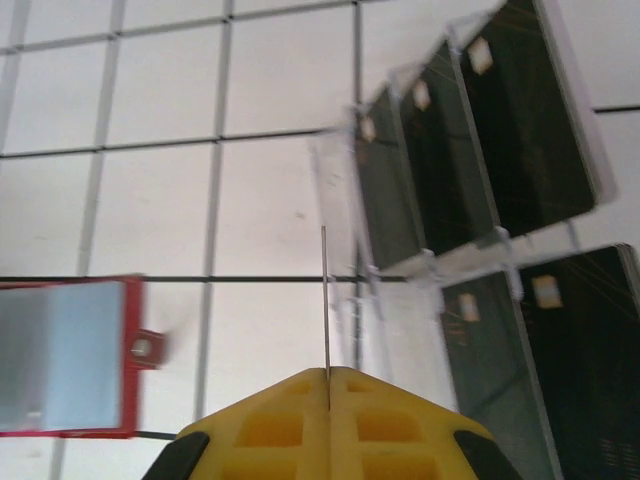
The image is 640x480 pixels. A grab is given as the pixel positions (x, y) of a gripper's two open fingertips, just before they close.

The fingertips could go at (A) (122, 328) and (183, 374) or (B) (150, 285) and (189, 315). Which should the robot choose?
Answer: A

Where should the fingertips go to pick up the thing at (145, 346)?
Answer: [[131, 337], [172, 368]]

